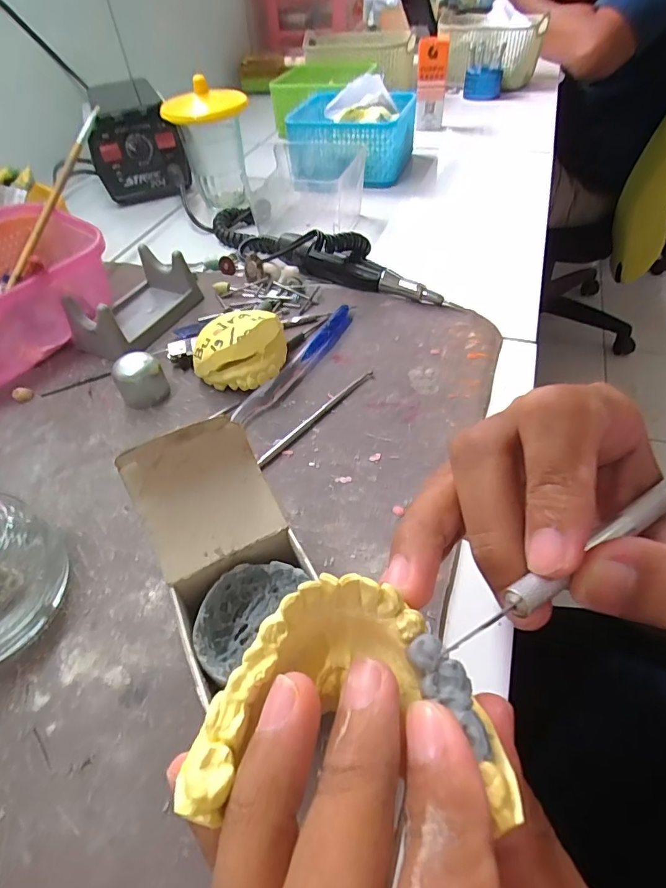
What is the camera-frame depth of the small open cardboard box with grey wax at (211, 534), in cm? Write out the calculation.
Edge pixels: (117, 457), (206, 709)
True span across the view ≈ 11.1 cm
Span in the image = √((206 − 117)² + (709 − 457)²) = 267 px
Focal length ≈ 470 px
Depth = focal length × true span ÷ span in the image = 470 × 11.1 ÷ 267 = 19.5 cm
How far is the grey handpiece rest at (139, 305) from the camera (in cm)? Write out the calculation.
Edge pixels: (74, 343), (187, 266)
True span across the view ≈ 10.7 cm
Span in the image = √((187 − 74)² + (343 − 266)²) = 137 px
Depth = focal length × true span ÷ span in the image = 470 × 10.7 ÷ 137 = 36.7 cm
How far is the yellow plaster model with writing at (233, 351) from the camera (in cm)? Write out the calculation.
Edge pixels: (192, 351), (286, 351)
True span across the view ≈ 6.3 cm
Span in the image = 286 − 192 = 94 px
Depth = focal length × true span ÷ span in the image = 470 × 6.3 ÷ 94 = 31.5 cm
